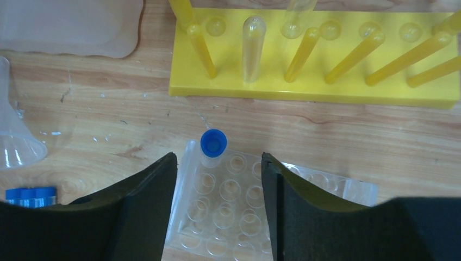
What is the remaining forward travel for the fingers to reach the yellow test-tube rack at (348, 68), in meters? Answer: 0.050 m.
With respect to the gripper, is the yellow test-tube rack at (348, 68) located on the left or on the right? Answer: Right.
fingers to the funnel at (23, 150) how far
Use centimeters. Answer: 18.9 cm.
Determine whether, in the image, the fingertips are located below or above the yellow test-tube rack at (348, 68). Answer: Below.
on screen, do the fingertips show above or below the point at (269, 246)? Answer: Above.
